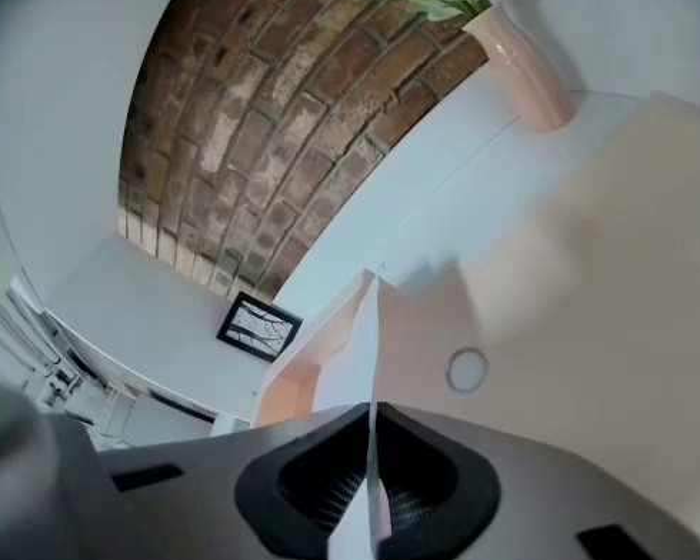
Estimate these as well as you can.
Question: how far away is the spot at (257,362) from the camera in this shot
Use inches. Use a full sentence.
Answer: The z-distance from the camera to the spot at (257,362) is 17.7 inches.

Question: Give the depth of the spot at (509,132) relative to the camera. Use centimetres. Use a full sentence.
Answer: The estimated depth of the spot at (509,132) from the camera is 19.9 centimetres.

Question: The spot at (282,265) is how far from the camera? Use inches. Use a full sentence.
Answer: The spot at (282,265) sits 20.2 inches from the camera.

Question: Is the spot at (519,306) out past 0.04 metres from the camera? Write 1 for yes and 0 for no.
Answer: 1

